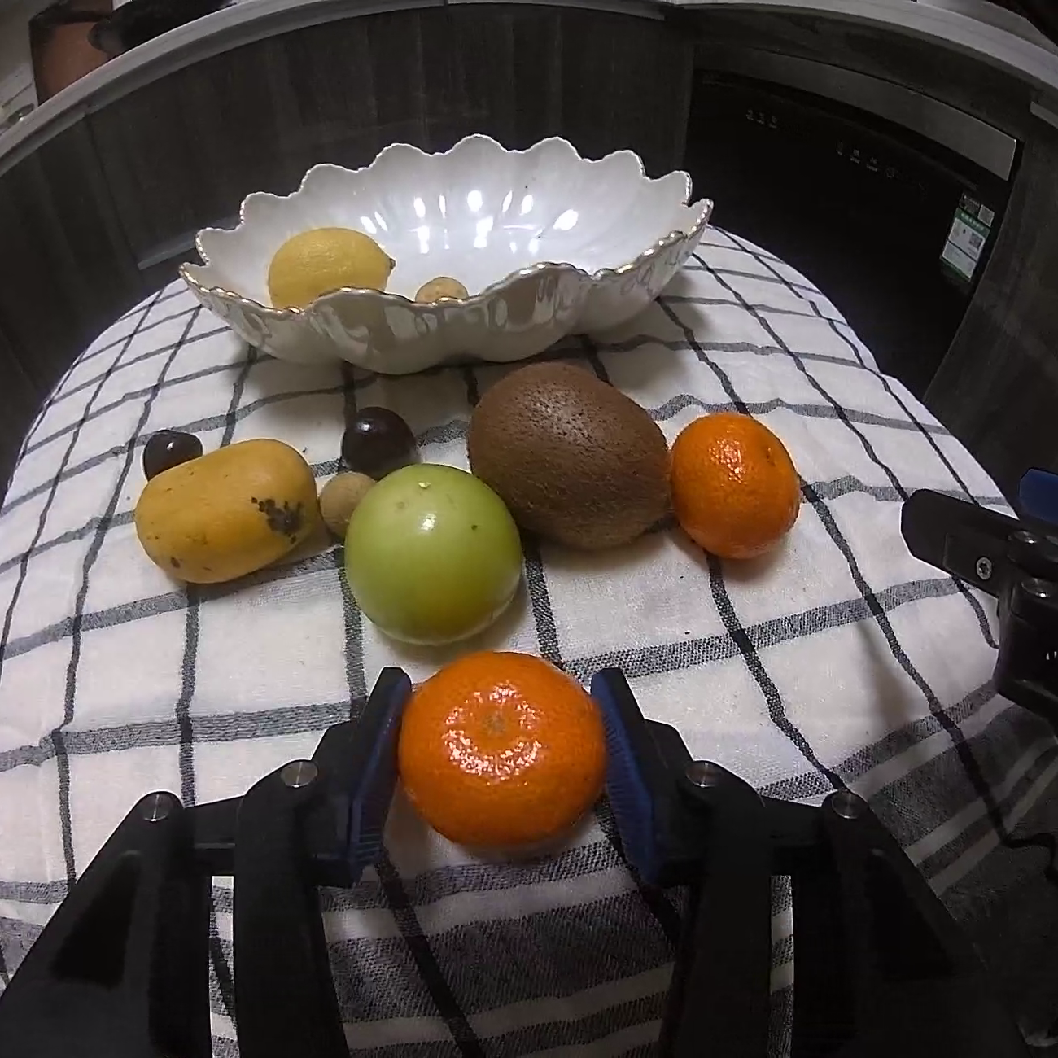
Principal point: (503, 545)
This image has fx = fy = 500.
**Question:** Write the position of the yellow lemon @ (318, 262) relative to the camera as x, y, z, in mm, using the axes x right, y up, z backward.
**Answer:** (-87, 140, -200)

